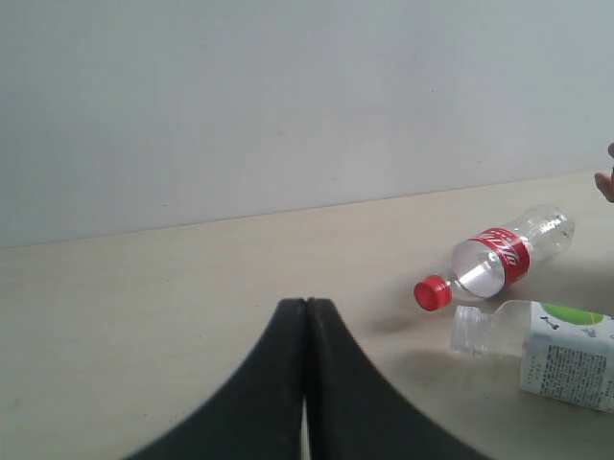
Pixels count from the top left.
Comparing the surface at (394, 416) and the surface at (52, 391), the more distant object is the surface at (52, 391).
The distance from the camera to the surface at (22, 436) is 0.360 m.
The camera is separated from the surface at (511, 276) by 0.475 m.
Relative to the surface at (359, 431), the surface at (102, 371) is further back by 0.359 m.
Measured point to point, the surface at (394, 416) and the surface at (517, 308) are 0.432 m apart.
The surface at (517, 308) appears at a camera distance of 0.452 m.
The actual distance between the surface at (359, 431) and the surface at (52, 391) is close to 0.422 m.
